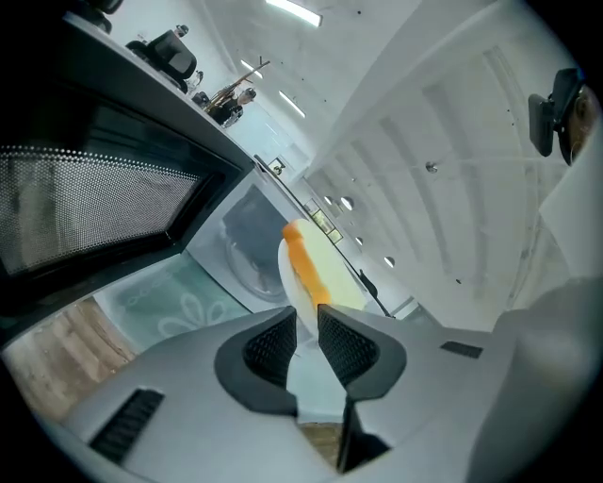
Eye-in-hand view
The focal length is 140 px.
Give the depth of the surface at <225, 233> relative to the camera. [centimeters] 36.2 cm
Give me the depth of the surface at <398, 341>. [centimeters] 5.3 cm
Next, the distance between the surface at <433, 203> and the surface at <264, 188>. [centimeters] 387.9 cm
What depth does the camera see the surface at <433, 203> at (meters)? 2.522 m
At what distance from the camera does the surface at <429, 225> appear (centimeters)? 302.8 cm
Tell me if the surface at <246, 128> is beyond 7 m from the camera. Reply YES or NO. NO
